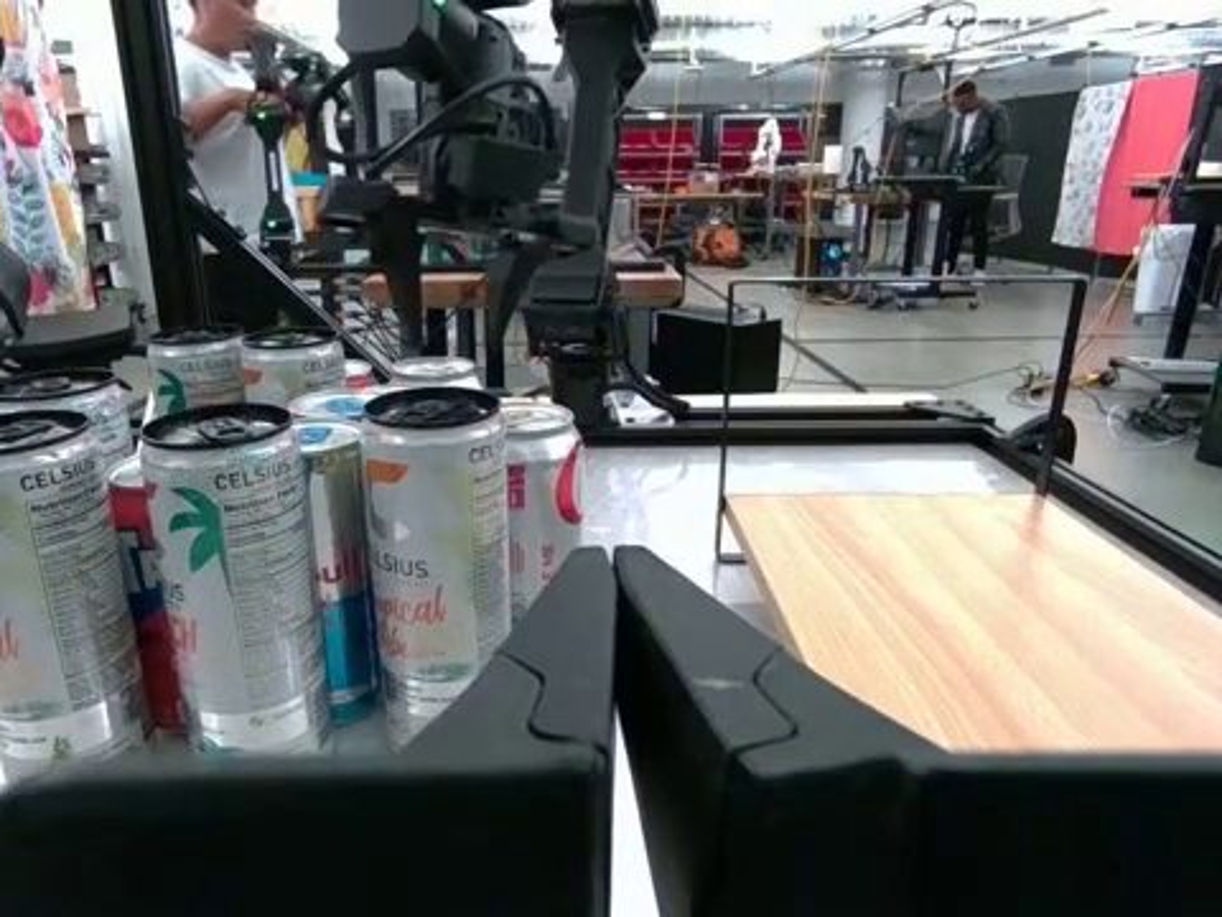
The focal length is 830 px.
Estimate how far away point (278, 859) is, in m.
0.037
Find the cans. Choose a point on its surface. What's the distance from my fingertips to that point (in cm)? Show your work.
Where the fingertips would meet: pixel (605, 599), depth ≈ 10.9 cm
Cans: pixel (222, 551), depth ≈ 29.3 cm
Forward = object depth - fingertip depth = 29.3 - 10.9 = 18.4 cm
Right of the fingertips ≈ -11.8 cm
Down from the fingertips ≈ 1.4 cm
Straight-line distance = √(forward² + right² + down²) = √(18.4² + (-11.8)² + 1.4²) = 21.9 cm
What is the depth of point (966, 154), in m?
4.296
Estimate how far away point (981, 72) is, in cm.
445.4
